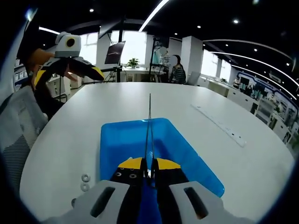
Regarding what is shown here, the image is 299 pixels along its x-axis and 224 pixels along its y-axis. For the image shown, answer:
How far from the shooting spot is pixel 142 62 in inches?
156.44

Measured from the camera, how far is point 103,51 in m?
3.31

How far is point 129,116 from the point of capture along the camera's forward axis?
28.6cm

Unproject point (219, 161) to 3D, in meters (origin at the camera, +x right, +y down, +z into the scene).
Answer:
(0.147, 0.101, 0.153)

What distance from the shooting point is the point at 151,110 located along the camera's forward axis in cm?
33.6

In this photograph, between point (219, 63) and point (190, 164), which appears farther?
point (219, 63)

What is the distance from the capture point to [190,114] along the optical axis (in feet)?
1.09

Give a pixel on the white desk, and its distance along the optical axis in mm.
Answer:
[117,100], 392 mm

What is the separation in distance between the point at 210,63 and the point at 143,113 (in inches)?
229.11

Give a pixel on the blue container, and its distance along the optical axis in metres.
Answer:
(122, 140), 0.173 metres

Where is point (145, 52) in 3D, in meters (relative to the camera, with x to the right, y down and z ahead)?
(-0.214, -2.769, 3.805)

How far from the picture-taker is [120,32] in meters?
0.70

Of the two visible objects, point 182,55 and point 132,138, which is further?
point 182,55

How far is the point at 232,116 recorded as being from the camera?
36.5cm

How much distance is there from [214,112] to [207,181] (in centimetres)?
37.8

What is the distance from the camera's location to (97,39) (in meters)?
2.93

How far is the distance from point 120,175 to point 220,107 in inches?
22.57

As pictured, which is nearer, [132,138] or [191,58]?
[132,138]

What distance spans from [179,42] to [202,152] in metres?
5.34
